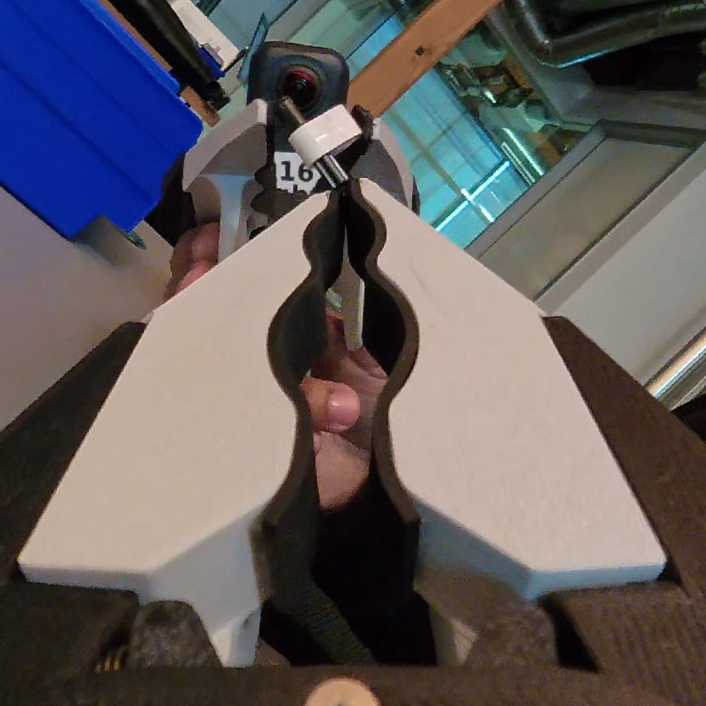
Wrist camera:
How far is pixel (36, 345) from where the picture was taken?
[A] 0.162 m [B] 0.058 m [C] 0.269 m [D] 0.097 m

C

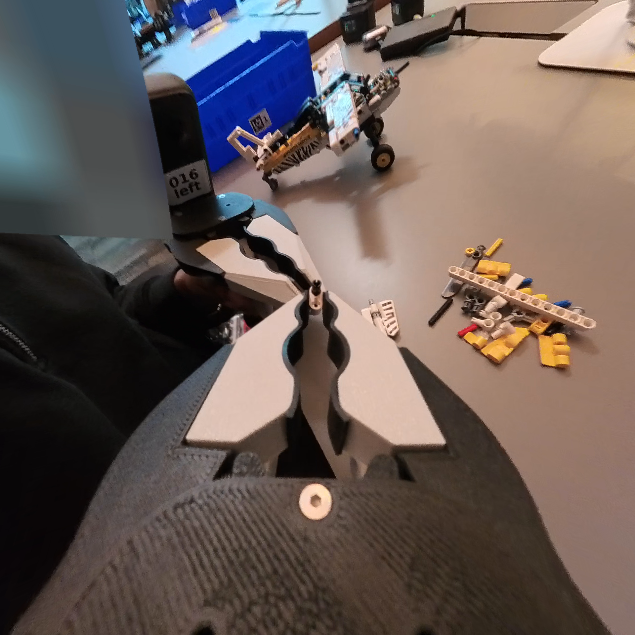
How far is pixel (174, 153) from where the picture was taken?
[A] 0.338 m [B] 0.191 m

B

